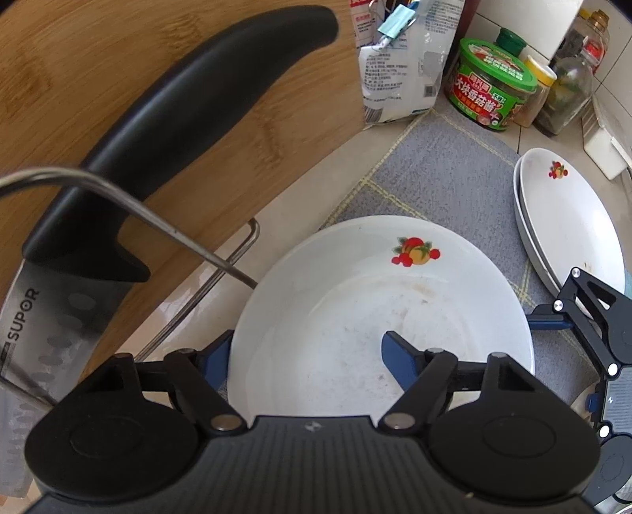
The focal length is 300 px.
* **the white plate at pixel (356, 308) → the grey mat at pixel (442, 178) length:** 14.6 cm
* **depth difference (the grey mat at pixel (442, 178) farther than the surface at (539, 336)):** 4.7 cm
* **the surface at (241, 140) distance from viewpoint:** 11.1 cm
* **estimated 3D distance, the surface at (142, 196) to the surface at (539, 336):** 27.1 cm
